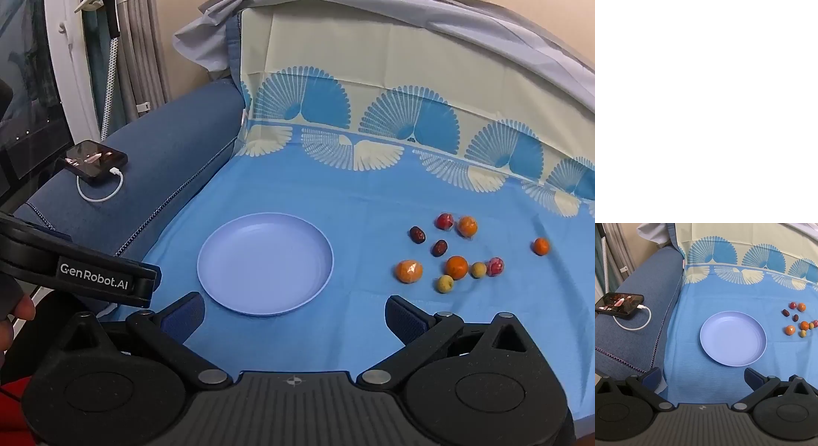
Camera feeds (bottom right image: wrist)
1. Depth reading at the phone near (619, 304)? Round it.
26cm
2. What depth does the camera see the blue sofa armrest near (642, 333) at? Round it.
28cm
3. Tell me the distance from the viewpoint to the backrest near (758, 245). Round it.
51cm
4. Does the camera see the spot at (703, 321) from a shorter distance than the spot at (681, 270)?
yes
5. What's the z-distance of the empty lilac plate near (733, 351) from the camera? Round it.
35cm
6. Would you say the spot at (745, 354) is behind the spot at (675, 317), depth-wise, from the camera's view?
no
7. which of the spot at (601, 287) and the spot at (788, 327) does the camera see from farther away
the spot at (601, 287)
